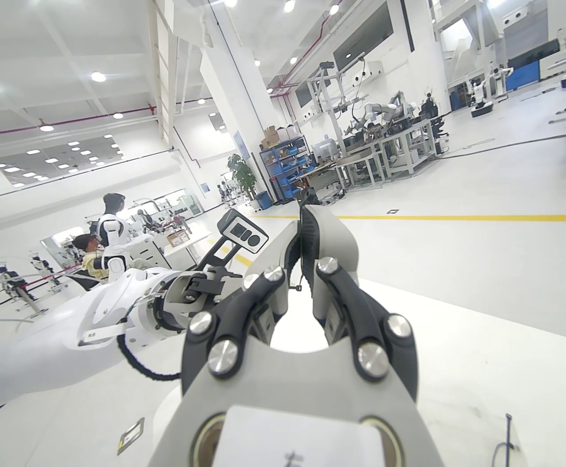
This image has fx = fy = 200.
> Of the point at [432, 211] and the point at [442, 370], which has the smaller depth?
point at [442, 370]
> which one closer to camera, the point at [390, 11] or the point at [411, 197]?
point at [411, 197]
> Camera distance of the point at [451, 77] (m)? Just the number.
6.11
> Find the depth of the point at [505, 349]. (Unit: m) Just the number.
0.33
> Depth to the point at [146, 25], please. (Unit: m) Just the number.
4.64
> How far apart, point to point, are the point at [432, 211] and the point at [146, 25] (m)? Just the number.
7.24
